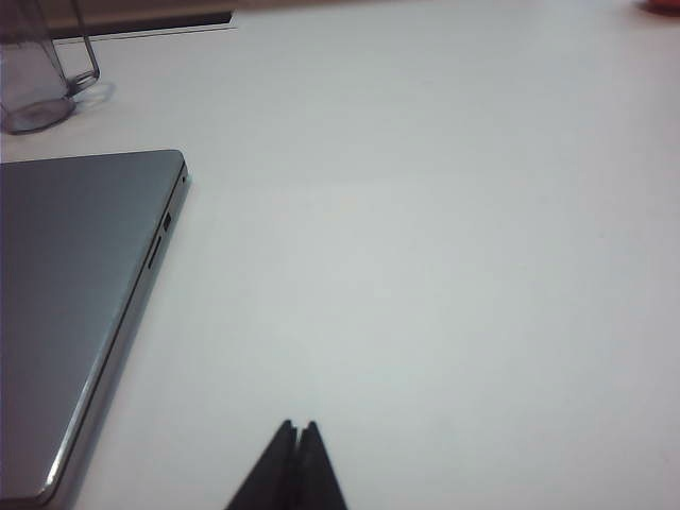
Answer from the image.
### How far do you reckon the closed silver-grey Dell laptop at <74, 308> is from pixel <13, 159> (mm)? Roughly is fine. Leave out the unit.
226

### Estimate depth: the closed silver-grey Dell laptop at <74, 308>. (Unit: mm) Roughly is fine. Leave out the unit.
230

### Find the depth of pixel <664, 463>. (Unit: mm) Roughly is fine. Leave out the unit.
177

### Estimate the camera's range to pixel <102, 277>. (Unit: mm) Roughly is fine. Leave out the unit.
243

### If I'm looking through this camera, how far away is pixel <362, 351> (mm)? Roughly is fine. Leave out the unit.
223

